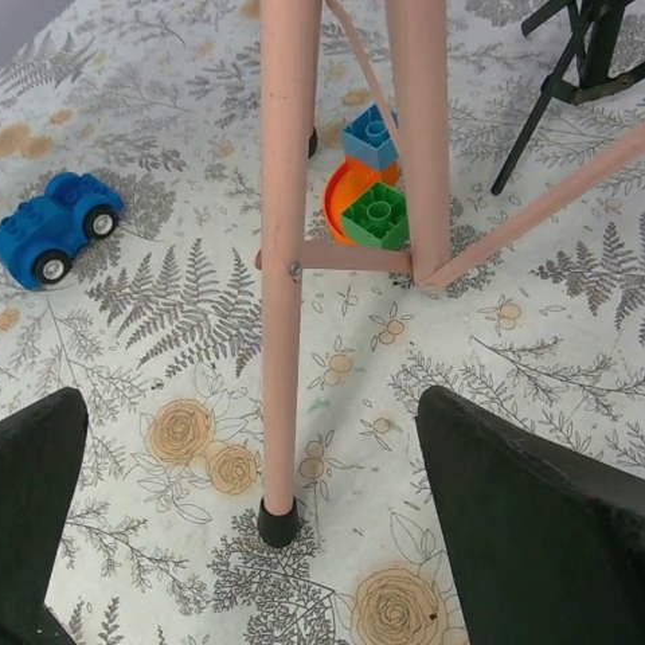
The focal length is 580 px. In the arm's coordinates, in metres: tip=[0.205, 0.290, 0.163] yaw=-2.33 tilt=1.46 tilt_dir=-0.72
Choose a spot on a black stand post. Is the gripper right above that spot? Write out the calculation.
Black stand post: pixel (559, 88)
Going straight down, the gripper lands at: (354, 540)
Gap right in the image ≈ 0.152 m
Gap up in the image ≈ 0.245 m
Image right, in the arm's axes = (cos(yaw), sin(yaw)) = (cos(-2.33), sin(-2.33)) = (-0.688, -0.725)
Image up, in the arm's axes = (-sin(yaw), cos(yaw)) = (0.725, -0.688)
Move = gap right × image right + gap up × image up = 0.152 × (-0.688, -0.725) + 0.245 × (0.725, -0.688) = (0.073, -0.279) m
Target = tip + move = (0.205, 0.290) + (0.073, -0.279) = (0.278, 0.011) m
Distance to move = √(0.073² + (-0.279)²) = 0.288 m
Lined up (within 0.02 m)? 0.288 ≥ 0.02, so no
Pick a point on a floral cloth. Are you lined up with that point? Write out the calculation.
Floral cloth: pixel (586, 335)
Going straight down, the gripper lands at: (354, 540)
Gap right in the image ≈ 0.126 m
Gap up in the image ≈ 0.091 m
Image right, in the arm's axes = (cos(yaw), sin(yaw)) = (cos(-2.33), sin(-2.33)) = (-0.688, -0.725)
Image up, in the arm's axes = (-sin(yaw), cos(yaw)) = (0.725, -0.688)
Move = gap right × image right + gap up × image up = 0.126 × (-0.688, -0.725) + 0.091 × (0.725, -0.688) = (-0.021, -0.154) m
Target = tip + move = (0.205, 0.290) + (-0.021, -0.154) = (0.184, 0.136) m
Distance to move = √((-0.021)² + (-0.154)²) = 0.155 m
Lined up (within 0.02 m)? 0.155 ≥ 0.02, so no
